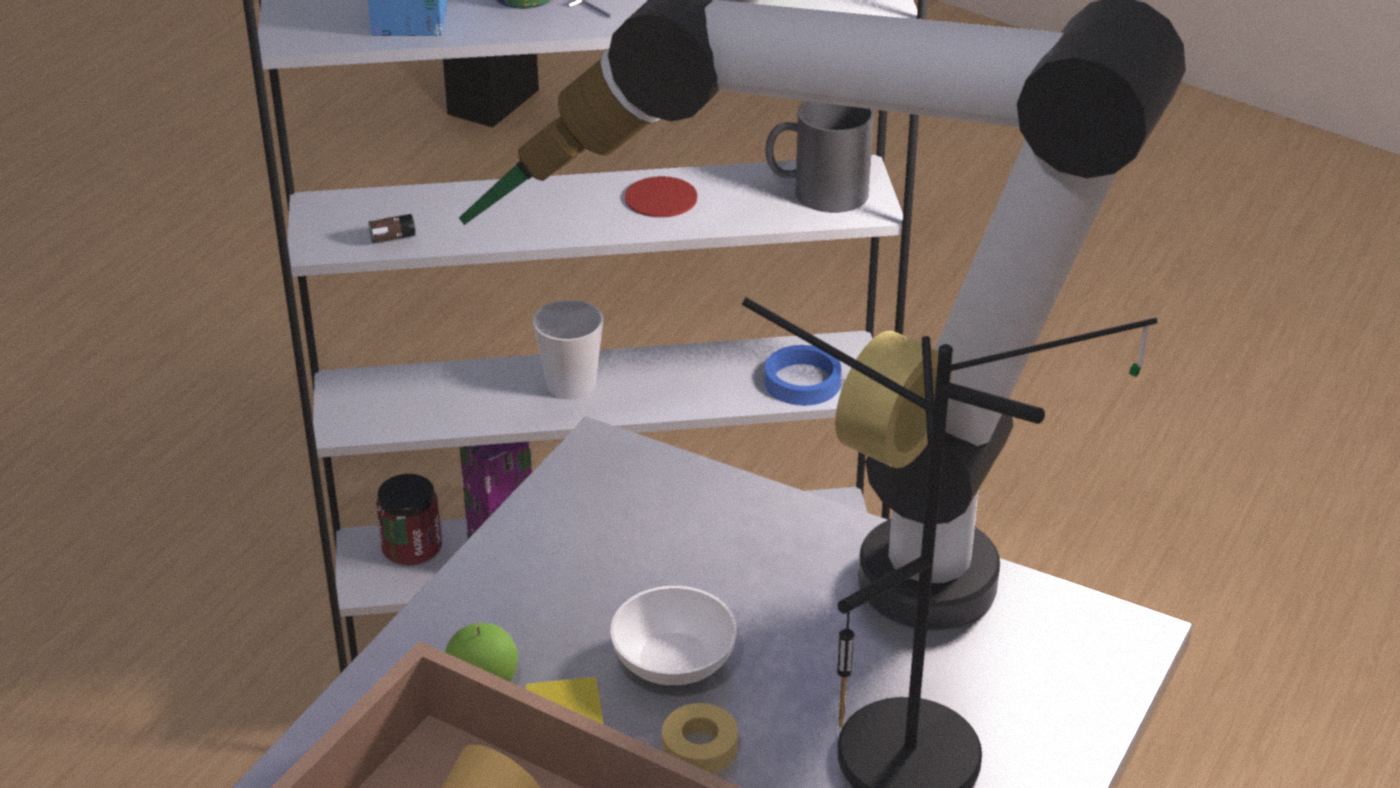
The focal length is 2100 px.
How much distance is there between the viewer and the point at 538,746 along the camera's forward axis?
5.875 ft

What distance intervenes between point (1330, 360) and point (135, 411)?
201.9 cm

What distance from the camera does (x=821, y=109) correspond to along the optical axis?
2.469 m

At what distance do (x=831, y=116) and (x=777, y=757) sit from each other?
92.5 cm

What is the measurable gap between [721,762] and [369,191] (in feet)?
3.217

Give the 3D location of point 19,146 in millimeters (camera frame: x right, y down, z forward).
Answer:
(-1347, -490, 4147)

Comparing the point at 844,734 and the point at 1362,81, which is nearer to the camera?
the point at 844,734

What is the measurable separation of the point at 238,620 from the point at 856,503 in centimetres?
93.5

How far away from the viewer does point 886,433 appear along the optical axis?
1680 millimetres

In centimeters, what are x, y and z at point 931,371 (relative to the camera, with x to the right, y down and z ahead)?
(18.4, -1.8, 166.8)

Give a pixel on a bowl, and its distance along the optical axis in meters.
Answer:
[673, 634], 1.935 meters

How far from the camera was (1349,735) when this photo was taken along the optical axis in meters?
2.896

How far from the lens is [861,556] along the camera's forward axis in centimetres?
197.7

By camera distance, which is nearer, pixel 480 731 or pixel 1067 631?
pixel 480 731

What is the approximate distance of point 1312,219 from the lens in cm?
394.0

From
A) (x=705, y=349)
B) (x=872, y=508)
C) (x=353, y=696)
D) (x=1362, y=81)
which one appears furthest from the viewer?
(x=1362, y=81)

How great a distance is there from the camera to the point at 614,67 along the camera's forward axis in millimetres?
1829

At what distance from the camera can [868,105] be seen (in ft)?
5.668
